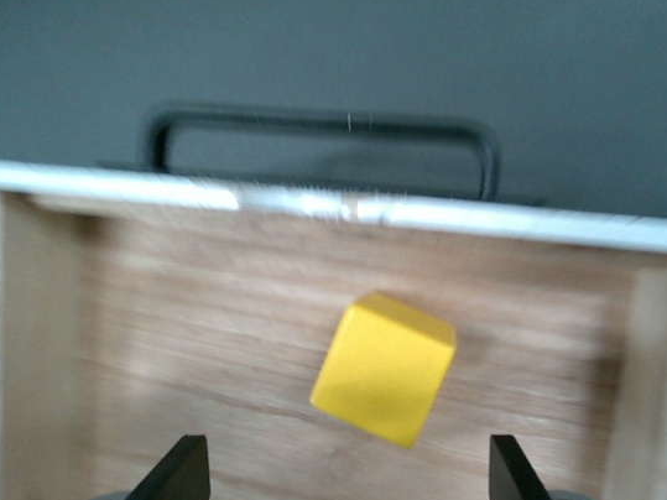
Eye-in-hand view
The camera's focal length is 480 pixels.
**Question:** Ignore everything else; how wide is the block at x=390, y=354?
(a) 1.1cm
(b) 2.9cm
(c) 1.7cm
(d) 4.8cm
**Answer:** (d) 4.8cm

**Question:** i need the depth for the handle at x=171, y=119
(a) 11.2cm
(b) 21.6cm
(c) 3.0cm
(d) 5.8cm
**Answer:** (b) 21.6cm

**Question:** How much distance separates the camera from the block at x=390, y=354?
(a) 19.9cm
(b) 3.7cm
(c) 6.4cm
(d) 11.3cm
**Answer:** (a) 19.9cm

